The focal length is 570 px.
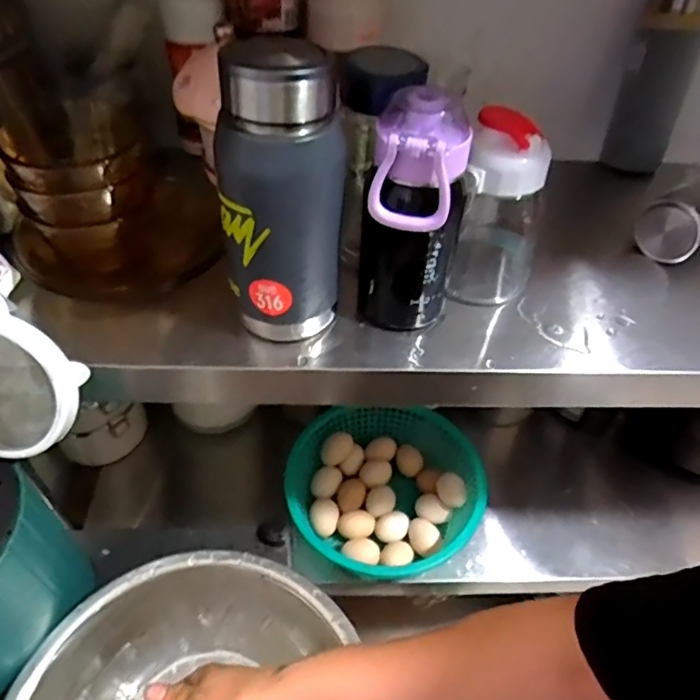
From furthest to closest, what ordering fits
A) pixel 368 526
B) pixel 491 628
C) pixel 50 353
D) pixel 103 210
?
pixel 368 526
pixel 103 210
pixel 50 353
pixel 491 628

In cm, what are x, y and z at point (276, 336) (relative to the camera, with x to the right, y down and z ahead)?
(-6.3, -1.2, 48.5)

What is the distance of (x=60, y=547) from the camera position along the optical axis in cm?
51.7

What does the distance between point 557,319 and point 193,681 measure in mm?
426

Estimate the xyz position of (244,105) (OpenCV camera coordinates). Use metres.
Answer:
(-0.067, -0.156, 0.360)

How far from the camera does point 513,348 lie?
1.598ft

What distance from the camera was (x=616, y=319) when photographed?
522 millimetres

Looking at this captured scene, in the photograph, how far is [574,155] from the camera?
85.0cm

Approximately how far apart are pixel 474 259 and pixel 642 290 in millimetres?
172

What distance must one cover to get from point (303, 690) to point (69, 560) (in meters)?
0.279

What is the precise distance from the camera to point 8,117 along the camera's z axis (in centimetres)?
52.0

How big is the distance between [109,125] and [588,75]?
567mm

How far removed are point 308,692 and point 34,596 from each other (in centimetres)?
24.7

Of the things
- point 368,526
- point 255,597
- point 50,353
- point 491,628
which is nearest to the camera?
point 491,628

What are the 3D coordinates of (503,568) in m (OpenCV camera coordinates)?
(0.280, 0.399, 1.032)

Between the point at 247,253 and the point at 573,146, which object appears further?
the point at 573,146

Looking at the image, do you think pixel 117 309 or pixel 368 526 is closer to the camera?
pixel 117 309

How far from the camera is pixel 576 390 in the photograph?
502 millimetres

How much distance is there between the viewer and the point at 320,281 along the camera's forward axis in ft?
1.533

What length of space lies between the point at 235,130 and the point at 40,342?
0.216 m

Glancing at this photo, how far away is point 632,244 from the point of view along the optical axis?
1.942 feet

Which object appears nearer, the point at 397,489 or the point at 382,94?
the point at 382,94

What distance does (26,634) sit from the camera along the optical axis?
1.548 ft
